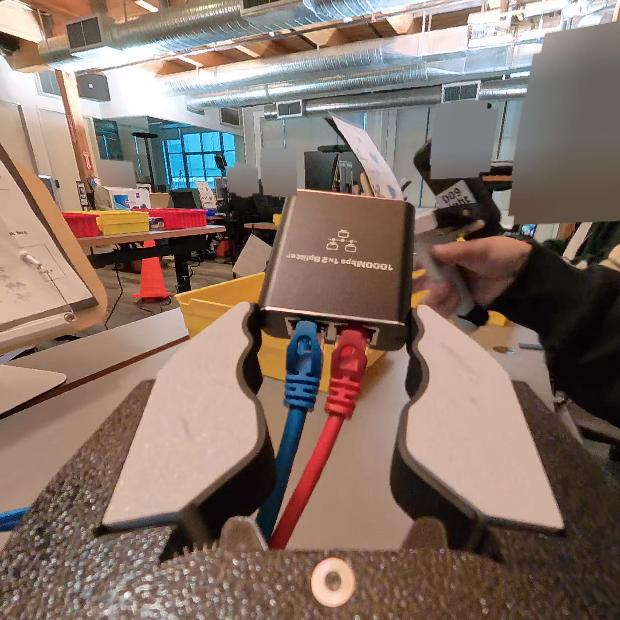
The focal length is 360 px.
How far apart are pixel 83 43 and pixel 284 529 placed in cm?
634.5

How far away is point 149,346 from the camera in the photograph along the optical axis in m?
0.64

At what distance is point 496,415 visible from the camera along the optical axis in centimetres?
7.5

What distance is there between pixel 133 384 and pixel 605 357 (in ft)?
1.81

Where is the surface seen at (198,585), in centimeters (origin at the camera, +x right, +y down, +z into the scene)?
(-1.5, 3.8, 4.7)

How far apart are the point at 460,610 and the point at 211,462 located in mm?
48

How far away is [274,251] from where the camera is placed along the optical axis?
13.8 centimetres

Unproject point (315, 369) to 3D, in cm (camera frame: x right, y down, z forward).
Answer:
(0.3, 2.1, 11.8)

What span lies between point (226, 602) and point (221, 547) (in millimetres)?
10

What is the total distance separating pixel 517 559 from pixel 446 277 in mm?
302

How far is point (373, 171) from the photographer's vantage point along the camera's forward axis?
131.2 cm

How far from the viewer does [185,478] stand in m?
0.07

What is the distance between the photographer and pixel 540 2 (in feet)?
13.42

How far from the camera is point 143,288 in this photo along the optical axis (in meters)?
3.53

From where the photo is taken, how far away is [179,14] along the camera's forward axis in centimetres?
421.4

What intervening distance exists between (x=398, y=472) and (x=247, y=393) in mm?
39

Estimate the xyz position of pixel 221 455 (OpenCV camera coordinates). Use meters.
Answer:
(-0.017, 0.029, 0.070)

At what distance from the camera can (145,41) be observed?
459.2 centimetres
